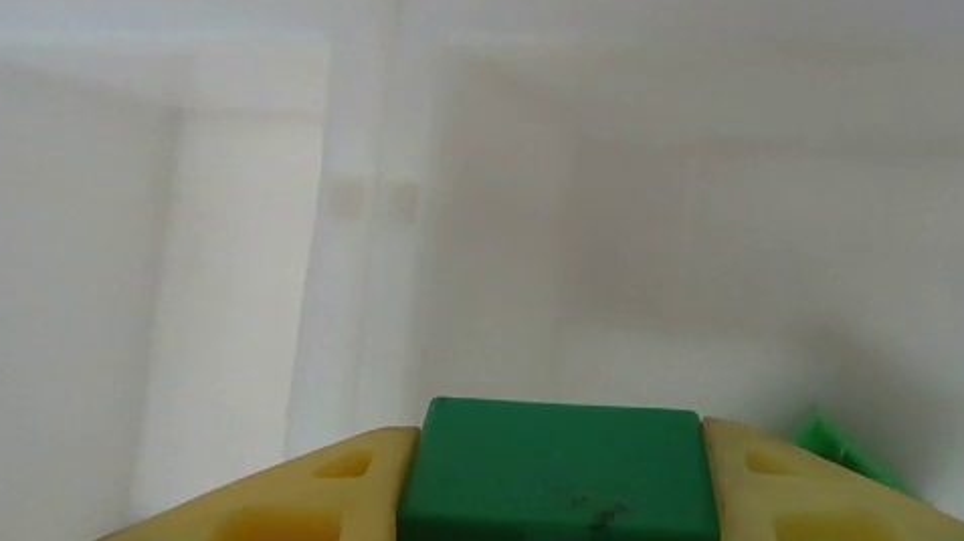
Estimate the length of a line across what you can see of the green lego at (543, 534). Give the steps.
Actual span ≈ 2.8 cm
Edge pixels: (399, 534), (718, 534)
Span in the image = 718 − 399 = 319 px
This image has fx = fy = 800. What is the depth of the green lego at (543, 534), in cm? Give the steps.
Distance = focal length × actual span / span in the image = 800 × 2.8 / 319 = 7.0 cm
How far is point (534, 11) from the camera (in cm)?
12.0
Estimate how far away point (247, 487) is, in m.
0.07
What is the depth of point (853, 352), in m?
0.17
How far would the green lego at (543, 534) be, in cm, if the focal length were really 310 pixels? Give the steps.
Distance = focal length × actual span / span in the image = 310 × 2.8 / 319 = 2.7 cm
